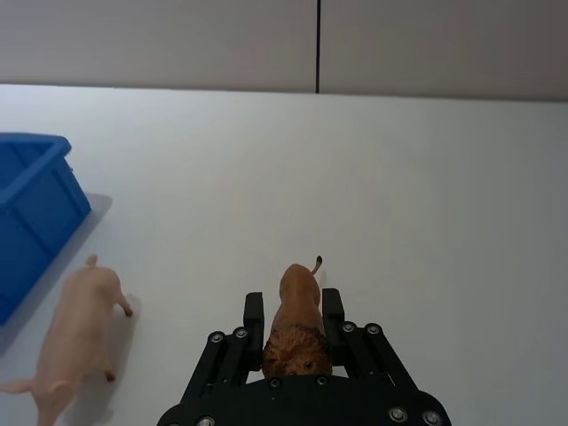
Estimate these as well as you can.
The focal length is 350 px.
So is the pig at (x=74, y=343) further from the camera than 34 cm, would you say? no
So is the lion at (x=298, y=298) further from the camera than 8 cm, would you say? yes
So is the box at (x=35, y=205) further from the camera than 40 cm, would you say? no
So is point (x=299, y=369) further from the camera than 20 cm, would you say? no
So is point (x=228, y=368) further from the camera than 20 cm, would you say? no
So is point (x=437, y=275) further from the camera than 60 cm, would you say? no
